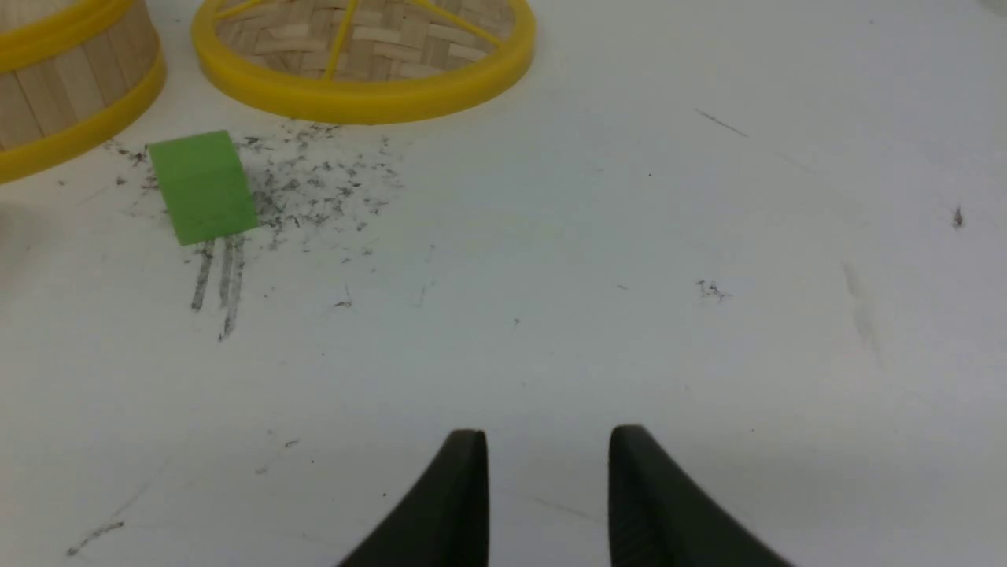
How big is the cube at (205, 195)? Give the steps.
True size ≈ 4.6 cm
Edges: (189, 136), (217, 237)
Size in the image = √((217 - 189)² + (237 - 136)²) = 105 px
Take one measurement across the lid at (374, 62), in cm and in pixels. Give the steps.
True size ≈ 20.0 cm
Edges: (200, 62), (531, 62)
Size in the image = 531 - 200 = 331 px
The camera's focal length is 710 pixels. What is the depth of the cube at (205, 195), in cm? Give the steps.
Distance from the camera = focal length × true size / size in the image = 710 × 4.6 / 105 = 31.1 cm
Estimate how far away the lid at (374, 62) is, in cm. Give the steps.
Distance from the camera = focal length × true size / size in the image = 710 × 20.0 / 331 = 42.9 cm
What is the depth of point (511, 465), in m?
0.25
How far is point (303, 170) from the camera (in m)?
0.37
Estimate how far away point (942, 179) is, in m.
0.39
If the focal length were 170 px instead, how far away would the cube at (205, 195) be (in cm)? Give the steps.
Distance from the camera = focal length × true size / size in the image = 170 × 4.6 / 105 = 7.4 cm
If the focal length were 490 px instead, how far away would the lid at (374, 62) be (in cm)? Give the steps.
Distance from the camera = focal length × true size / size in the image = 490 × 20.0 / 331 = 29.6 cm
